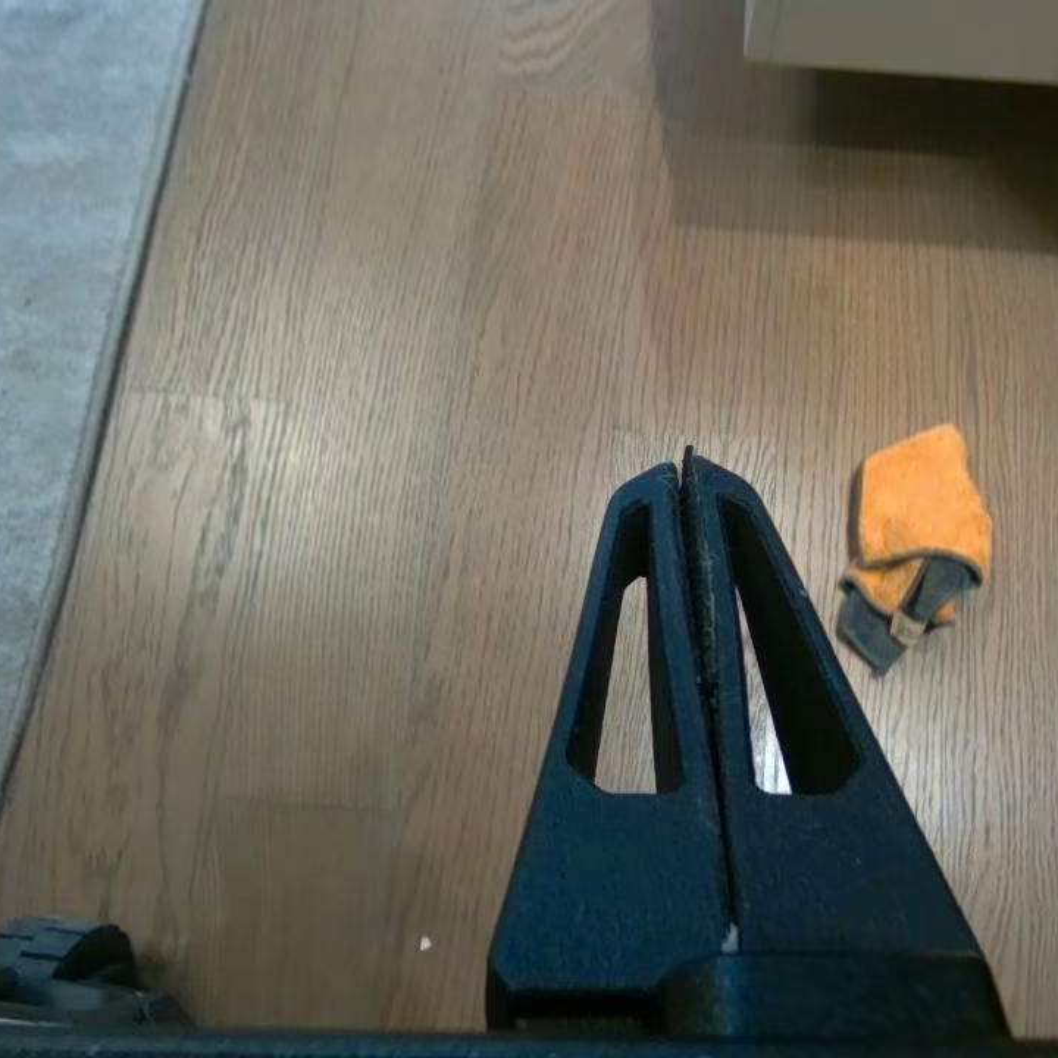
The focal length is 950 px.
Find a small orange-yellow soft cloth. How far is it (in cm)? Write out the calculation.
Location: (916, 531)
Opposite edges: (848, 541), (992, 557)
Apparent size = √((992 - 848)² + (557 - 541)²) = 145 px
Actual size ≈ 10.1 cm
Depth = focal length · actual size / apparent size = 950 · 10.1 / 145 = 66.2 cm
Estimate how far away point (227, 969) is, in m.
0.620
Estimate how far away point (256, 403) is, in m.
0.724
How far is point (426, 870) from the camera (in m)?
0.636
